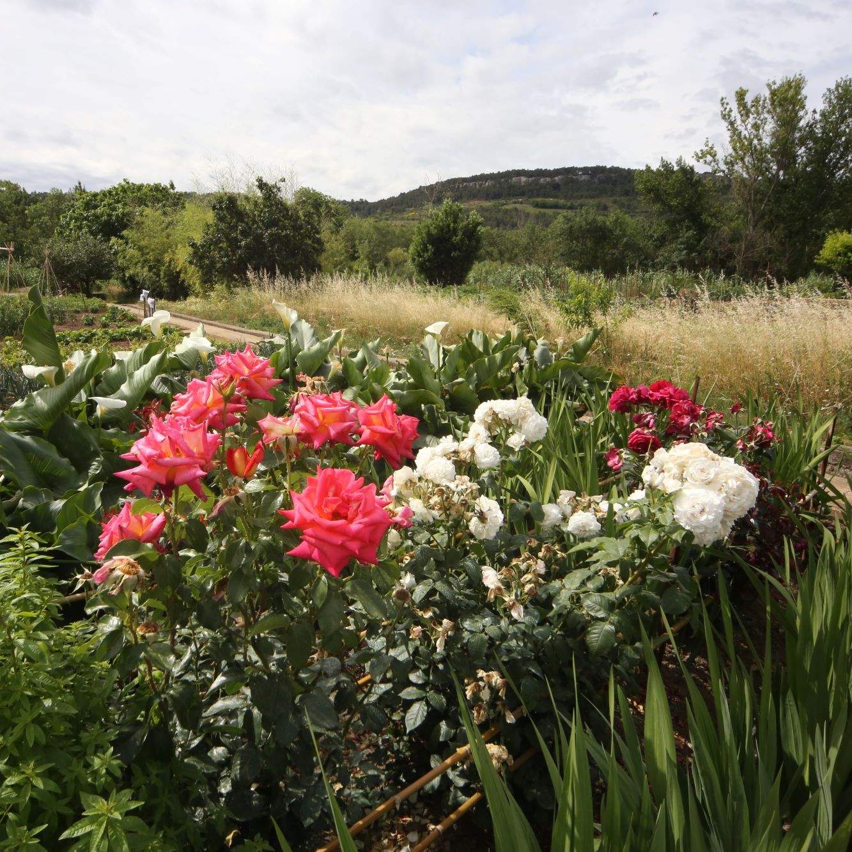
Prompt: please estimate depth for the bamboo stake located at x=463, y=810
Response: 105.2 cm.

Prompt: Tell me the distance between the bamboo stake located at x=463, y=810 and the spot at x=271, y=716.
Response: 31.0 cm.

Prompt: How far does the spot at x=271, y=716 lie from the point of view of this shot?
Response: 99.1 cm.

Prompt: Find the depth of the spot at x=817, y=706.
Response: 103.4 cm.

